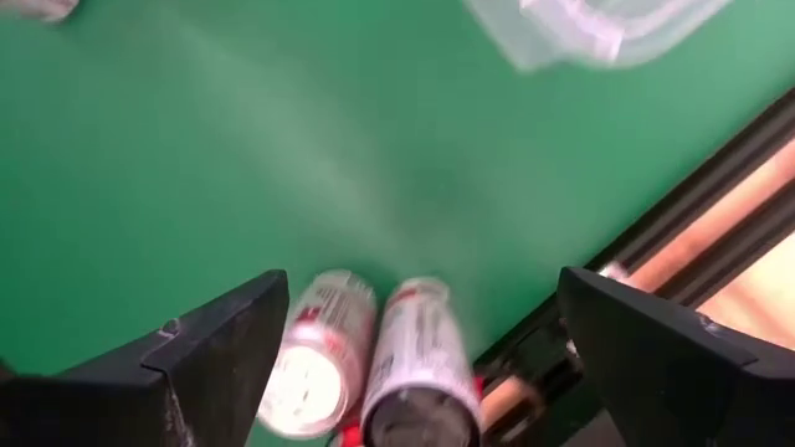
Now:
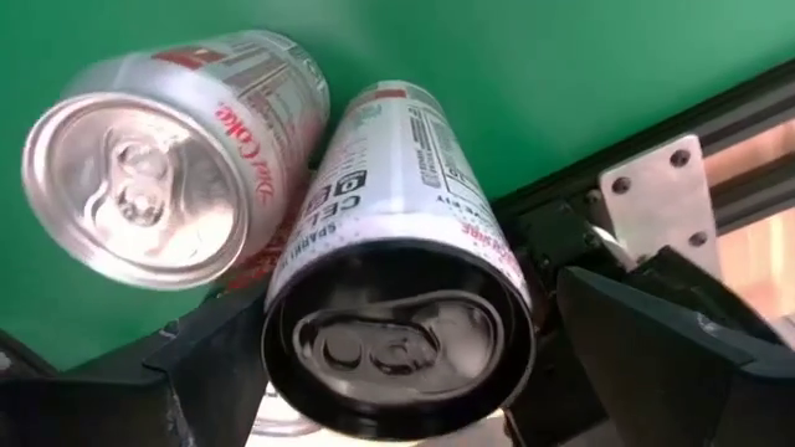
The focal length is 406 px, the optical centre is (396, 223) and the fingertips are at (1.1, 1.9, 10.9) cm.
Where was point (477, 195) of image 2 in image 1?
[449, 353]
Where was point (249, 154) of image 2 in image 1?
[342, 357]
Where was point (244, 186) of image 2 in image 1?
[342, 374]
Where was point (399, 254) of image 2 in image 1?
[412, 390]
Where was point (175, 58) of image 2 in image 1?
[303, 318]
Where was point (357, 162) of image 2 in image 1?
[390, 349]
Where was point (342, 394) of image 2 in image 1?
out of view
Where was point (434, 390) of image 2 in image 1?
out of view
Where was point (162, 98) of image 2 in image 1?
[300, 340]
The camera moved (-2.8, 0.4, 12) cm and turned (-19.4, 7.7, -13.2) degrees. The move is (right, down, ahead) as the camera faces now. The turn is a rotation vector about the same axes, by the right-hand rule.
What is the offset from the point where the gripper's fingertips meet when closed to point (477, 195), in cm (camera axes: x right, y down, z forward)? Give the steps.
In image 1: (449, 353)
Lens distortion: small
Corrected for the turn = (449, 353) rotated by (19.4, -7.7, 13.2) degrees = (379, 214)
Shift in x = 379 - 477 = -98 px
Pixels from centre = 379 - 396 = -17 px
Depth = (focal length · move right - pixels from centre · move ahead) / shift = (406 · (-2.8) - (-17) · 12) / (-98) = (-1136.8 - (-204)) / (-98) = -932.8 / (-98) = 9.5 cm
Right of the camera = (x - centre x) · depth / focal length = (477 - 396) · 9.5 / 406 = 1.9 cm
Down from the camera = (y - centre y) · depth / focal length = (195 - 223) · 9.5 / 406 = -0.7 cm
Offset = (right, down, depth) - fingertips = (1.9, -0.7, 9.5) - (1.1, 1.9, 10.9) = (0.8, -2.6, -1.4) cm
Between the fingers? no
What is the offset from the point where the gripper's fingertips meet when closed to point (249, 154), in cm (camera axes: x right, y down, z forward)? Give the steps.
In image 1: (342, 357)
Lens distortion: too large to triangulate
Depth ≈ 11.1 cm
Right of the camera = (x - centre x) · depth / focal length = (249 - 396) · 11.1 / 406 = -4.0 cm
Down from the camera = (y - centre y) · depth / focal length = (154 - 223) · 11.1 / 406 = -1.9 cm
Offset = (right, down, depth) - fingertips = (-4.0, -1.9, 11.1) - (1.1, 1.9, 10.9) = (-5.1, -3.8, 0.2) cm
Between the fingers? no
